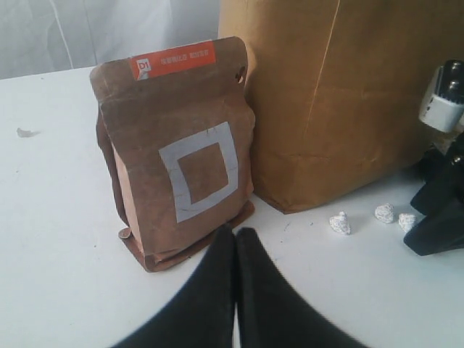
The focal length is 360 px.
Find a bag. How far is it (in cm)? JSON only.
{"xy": [176, 121], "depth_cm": 24.8}
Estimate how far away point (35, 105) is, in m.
0.522
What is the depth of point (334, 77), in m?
0.266
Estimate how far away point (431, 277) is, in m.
0.292
